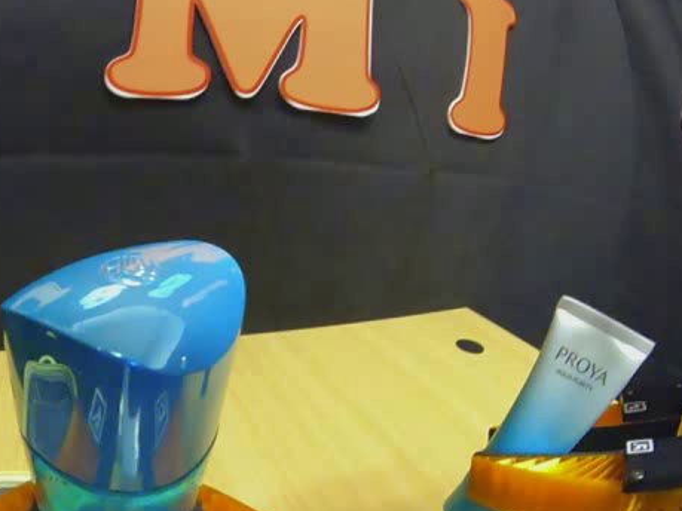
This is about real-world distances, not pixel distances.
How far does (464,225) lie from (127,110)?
2.181 ft

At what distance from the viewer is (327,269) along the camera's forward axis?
0.785 m

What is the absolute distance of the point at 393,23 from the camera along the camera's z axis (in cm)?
65.5

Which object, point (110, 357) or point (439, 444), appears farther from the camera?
point (439, 444)

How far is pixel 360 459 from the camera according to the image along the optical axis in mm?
529

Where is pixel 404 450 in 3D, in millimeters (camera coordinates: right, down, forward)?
(103, 267, 562)

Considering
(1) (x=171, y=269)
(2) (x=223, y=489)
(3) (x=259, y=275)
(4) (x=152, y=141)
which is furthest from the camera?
(3) (x=259, y=275)

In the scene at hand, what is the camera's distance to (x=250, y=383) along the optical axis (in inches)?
25.12

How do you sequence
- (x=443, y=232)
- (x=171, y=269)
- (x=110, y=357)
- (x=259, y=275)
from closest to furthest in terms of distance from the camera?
1. (x=110, y=357)
2. (x=171, y=269)
3. (x=259, y=275)
4. (x=443, y=232)

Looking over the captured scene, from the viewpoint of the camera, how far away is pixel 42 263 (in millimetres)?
516

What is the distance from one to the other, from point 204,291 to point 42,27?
518mm

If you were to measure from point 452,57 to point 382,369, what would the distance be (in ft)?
1.907

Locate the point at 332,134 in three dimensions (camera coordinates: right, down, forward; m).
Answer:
(-0.003, -0.195, 0.677)

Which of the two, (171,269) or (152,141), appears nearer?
(171,269)

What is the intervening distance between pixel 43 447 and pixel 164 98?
21.22 inches

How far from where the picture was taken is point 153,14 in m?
0.464

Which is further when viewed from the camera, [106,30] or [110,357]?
[106,30]

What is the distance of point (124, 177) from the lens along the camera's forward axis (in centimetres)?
53.1

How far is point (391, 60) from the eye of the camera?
68.2cm

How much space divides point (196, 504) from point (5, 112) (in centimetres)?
51.6

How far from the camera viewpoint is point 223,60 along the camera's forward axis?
53.7 cm

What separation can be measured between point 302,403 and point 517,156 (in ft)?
2.325

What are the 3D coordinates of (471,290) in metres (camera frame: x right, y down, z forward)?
(0.302, 0.080, 1.047)
